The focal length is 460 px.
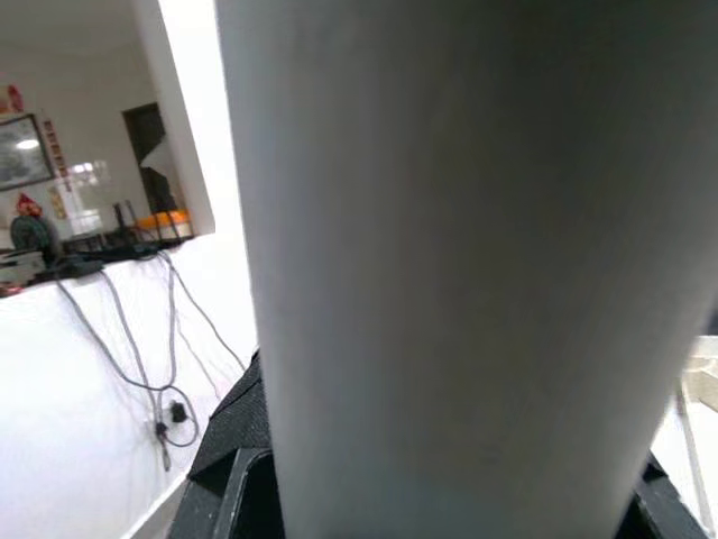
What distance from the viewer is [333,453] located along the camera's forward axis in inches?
2.35

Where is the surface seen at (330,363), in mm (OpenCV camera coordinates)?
(-3, 12, 56)

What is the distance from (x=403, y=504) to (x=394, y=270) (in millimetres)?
33

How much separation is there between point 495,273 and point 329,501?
0.131 ft

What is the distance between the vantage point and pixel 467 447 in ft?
0.183

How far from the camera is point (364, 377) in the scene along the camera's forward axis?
0.179ft

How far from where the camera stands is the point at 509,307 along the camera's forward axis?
0.166ft

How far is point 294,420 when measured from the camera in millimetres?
62

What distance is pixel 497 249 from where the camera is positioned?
49 mm

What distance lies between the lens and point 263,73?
5.2cm

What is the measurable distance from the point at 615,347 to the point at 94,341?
53.69 inches

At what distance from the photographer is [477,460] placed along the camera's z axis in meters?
0.056

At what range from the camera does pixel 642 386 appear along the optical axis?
0.054m

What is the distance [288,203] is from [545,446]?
43 mm

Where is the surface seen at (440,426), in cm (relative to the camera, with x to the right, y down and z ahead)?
(1.0, 2.0, 5.5)

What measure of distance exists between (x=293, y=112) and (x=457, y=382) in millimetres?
36

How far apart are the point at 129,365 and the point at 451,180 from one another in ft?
4.698

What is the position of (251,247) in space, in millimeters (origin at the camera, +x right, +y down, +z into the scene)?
(-14, -2, 61)
